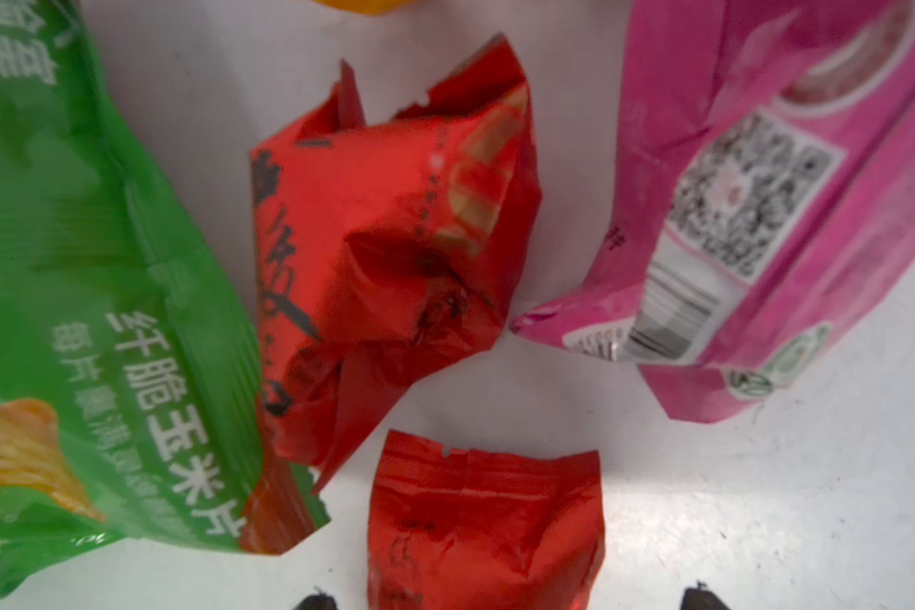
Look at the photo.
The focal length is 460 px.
The forward offset of the red tea bag at (483, 526) from the gripper's fingertips along the gripper's pointing direction is 10 millimetres.
The off-center distance of the large green snack bag at (39, 362) from the gripper centerline is 76 millimetres left.
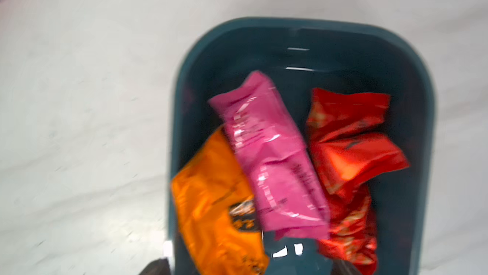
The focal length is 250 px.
The forward offset of the orange tea bag at (212, 192) from the gripper's fingertips along the gripper's pointing direction is 56 millimetres.
The off-center distance of the orange tea bag at (212, 192) from the gripper centerline is 25 millimetres left.
